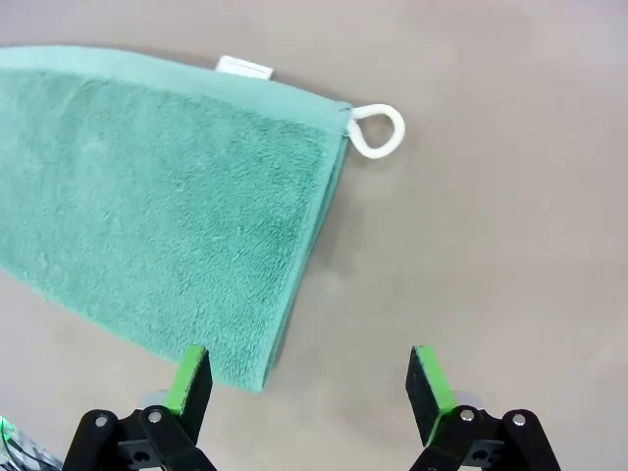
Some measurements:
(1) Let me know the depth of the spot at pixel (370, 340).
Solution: 20.1 centimeters.
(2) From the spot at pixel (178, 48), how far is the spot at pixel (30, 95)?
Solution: 13.3 centimeters.
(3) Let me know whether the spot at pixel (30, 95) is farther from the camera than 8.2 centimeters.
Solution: Yes.
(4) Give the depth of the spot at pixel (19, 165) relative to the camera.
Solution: 19.8 centimeters.
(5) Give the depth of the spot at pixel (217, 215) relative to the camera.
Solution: 19.2 centimeters.
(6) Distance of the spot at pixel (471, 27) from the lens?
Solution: 15.8 centimeters.
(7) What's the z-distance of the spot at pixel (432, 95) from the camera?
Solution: 16.9 centimeters.
